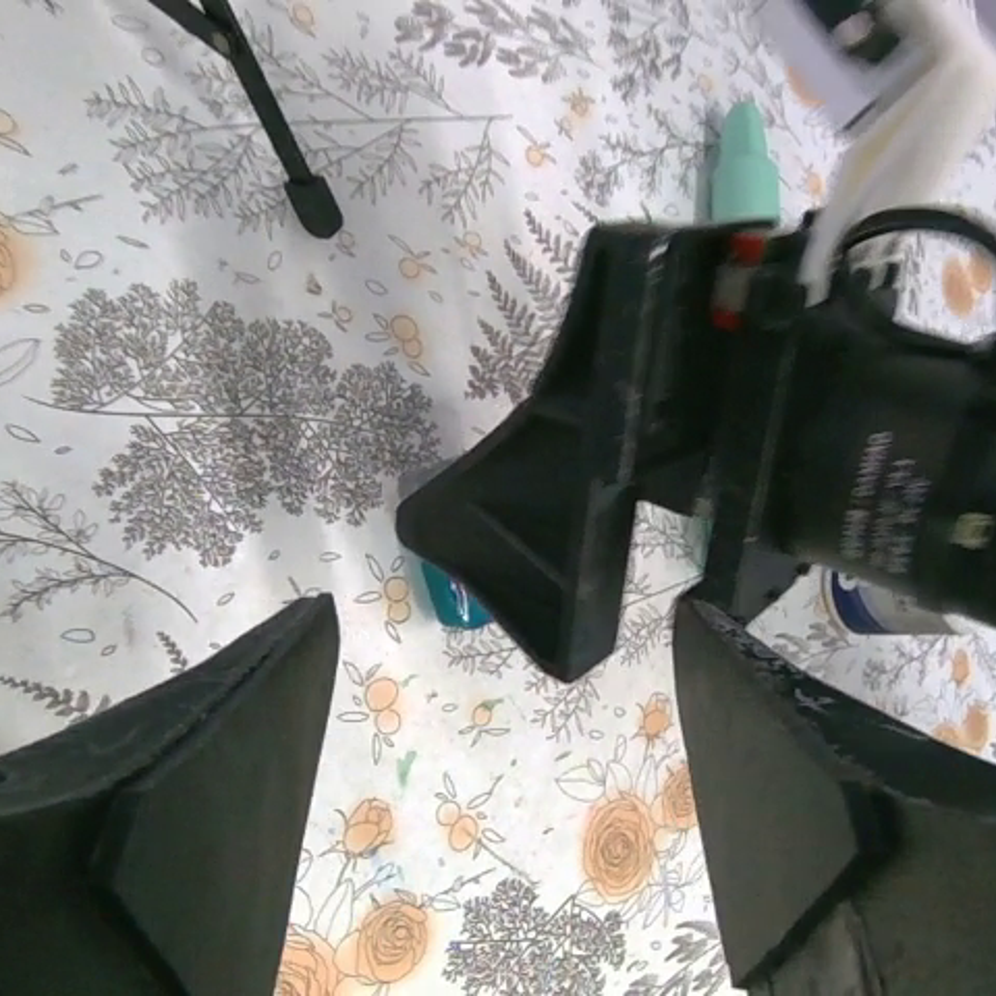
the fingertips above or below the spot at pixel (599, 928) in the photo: Above.
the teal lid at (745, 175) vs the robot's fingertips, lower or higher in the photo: Higher.
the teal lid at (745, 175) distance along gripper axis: 31.8cm.
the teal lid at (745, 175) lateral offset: Right 11.4cm.
